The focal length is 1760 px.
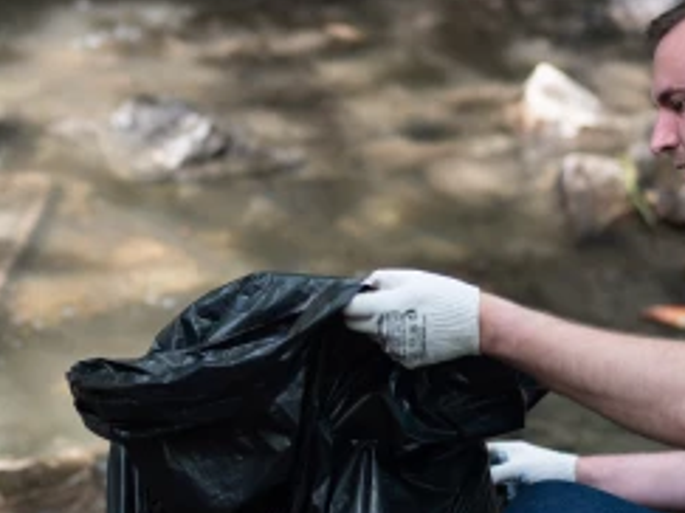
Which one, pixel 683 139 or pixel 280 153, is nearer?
pixel 683 139

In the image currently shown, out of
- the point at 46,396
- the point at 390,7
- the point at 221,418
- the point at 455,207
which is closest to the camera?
the point at 221,418

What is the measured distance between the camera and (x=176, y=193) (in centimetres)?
555

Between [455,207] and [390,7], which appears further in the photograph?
[390,7]

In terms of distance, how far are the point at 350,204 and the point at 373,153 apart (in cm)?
39

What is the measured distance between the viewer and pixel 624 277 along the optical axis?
5.32 m

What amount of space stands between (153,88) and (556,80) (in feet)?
4.66

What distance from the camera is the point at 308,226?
5.42 m

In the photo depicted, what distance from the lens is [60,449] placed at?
4314 millimetres

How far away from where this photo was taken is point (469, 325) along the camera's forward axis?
207cm

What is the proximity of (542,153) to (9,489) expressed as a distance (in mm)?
2562

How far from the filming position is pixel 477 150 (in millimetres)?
6009

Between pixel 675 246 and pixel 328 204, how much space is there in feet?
3.50

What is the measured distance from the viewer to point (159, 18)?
689 centimetres

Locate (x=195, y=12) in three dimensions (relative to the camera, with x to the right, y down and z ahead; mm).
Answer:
(-583, -973, 6968)

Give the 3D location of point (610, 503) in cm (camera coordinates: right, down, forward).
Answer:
(33, 31, 225)

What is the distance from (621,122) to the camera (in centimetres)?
620

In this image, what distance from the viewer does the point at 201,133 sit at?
5.73 metres

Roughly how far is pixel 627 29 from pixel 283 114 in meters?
1.66

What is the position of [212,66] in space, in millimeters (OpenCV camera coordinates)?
(-479, -705, 6483)

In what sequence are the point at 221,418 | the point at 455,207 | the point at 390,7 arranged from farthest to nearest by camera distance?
the point at 390,7, the point at 455,207, the point at 221,418

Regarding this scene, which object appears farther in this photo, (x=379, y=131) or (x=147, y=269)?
(x=379, y=131)

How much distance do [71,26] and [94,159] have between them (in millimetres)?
1209
